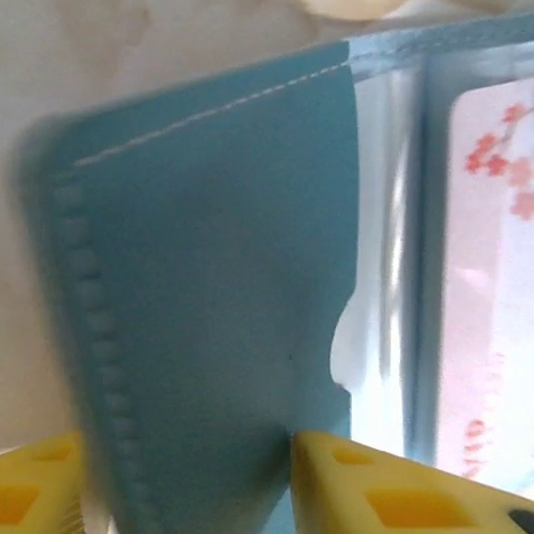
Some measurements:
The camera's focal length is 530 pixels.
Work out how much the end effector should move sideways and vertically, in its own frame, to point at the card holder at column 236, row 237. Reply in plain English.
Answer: To line the gripper up with the card holder at column 236, row 237 in its own frame, it should move 0.5 cm right and 4.0 cm up.
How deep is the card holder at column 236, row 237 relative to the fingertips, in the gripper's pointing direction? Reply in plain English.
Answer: The along-axis distance from the fingertips to the card holder at column 236, row 237 works out to 0.5 cm.
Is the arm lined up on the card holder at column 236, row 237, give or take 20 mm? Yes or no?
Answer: no
